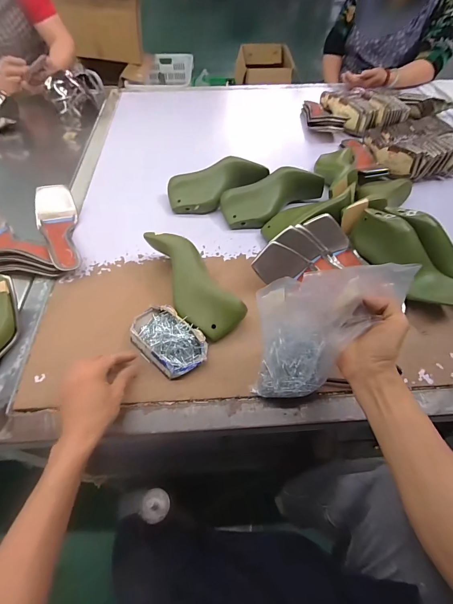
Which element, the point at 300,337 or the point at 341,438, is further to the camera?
the point at 341,438

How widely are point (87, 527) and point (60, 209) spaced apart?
72.7 cm

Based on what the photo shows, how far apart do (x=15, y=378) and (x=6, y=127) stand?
34.89 inches

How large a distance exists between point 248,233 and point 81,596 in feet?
2.793

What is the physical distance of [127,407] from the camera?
43.8 cm

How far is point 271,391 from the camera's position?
41.0 cm

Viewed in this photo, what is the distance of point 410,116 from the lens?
882 mm

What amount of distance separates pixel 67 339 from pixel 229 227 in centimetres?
38.5

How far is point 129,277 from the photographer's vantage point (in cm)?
59.1

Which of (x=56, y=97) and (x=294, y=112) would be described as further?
(x=294, y=112)

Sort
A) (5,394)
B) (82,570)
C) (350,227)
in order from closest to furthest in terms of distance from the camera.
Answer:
(5,394), (350,227), (82,570)

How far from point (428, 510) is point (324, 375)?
166 millimetres

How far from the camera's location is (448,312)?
510 millimetres

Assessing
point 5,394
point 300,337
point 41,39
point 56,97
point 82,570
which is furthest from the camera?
point 41,39

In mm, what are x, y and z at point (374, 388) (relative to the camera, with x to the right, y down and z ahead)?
(163, 96, 336)

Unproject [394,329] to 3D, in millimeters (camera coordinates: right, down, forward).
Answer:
(187, 31, 338)

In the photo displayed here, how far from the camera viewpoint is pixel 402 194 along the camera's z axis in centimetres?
69.3

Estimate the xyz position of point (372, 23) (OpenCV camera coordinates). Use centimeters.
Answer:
(58.0, -110.5, 120.2)

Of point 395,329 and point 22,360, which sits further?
point 22,360

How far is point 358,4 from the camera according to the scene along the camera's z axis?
1205 millimetres

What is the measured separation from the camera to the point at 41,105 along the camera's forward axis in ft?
3.551

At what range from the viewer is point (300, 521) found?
569mm

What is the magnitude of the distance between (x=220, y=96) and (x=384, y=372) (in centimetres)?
115.4
